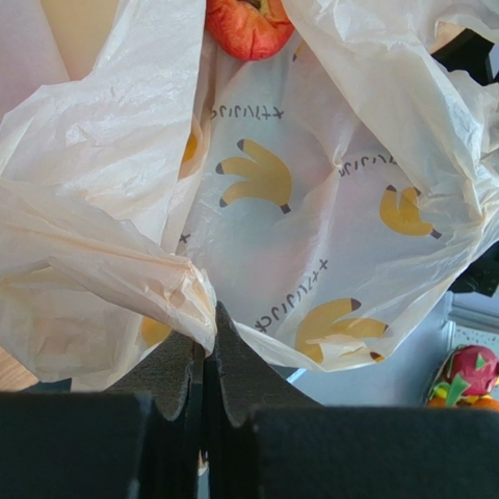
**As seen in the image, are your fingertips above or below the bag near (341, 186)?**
Below

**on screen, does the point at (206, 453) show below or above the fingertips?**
Below

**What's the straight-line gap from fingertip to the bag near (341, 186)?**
152 mm

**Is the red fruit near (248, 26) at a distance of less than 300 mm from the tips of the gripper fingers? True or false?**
True

